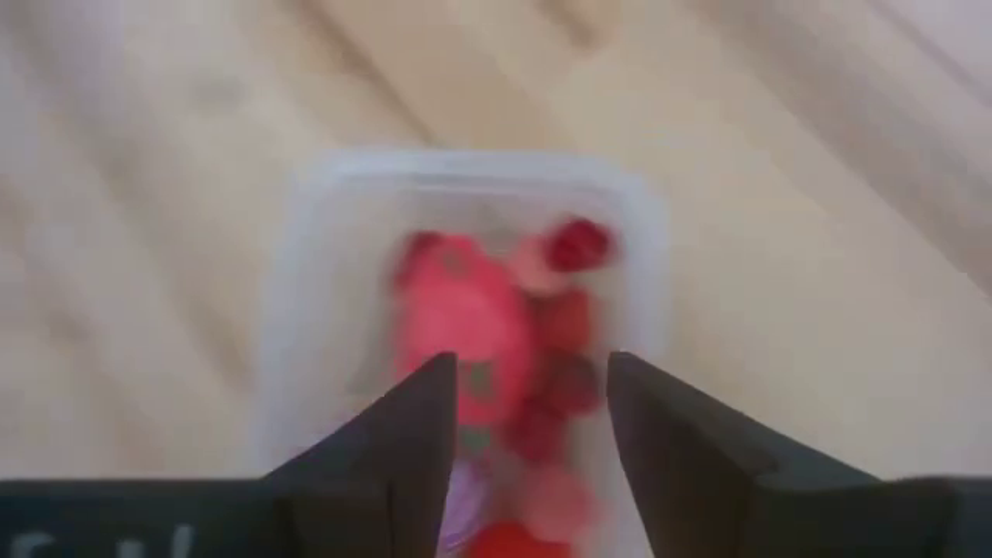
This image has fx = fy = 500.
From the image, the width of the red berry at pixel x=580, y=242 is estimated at 20mm.
